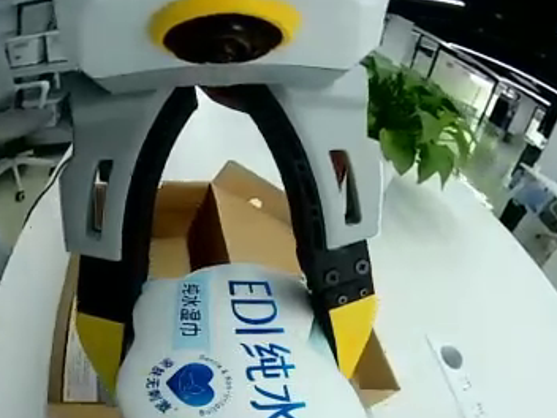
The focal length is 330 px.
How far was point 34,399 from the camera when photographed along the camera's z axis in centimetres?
21.1

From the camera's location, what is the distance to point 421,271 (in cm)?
54.2

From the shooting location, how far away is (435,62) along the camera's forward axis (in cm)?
570.3

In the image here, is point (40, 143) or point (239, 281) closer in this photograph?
point (239, 281)

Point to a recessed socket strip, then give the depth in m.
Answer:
[462, 395], 0.337 m

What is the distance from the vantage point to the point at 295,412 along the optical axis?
0.255 ft

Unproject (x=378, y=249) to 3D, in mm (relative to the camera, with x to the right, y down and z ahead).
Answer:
(175, 65, 561)

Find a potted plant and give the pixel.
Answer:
[423, 125]

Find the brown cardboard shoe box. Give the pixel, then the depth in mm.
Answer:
(217, 212), 377 mm

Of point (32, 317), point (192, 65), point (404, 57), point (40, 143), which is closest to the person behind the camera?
point (192, 65)

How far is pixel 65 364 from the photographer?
19.8cm

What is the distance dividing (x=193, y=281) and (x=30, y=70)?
2.515m

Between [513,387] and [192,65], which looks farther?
[513,387]

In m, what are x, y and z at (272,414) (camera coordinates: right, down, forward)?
(-0.001, 0.054, 0.076)

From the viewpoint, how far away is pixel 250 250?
0.355m

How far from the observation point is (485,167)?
4322mm

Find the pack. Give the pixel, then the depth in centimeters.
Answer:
(241, 387), 8.3 centimeters

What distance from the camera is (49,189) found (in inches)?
19.32

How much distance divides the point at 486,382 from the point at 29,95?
8.826ft

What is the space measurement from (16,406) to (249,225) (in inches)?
12.93

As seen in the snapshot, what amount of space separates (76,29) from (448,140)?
26.83 inches
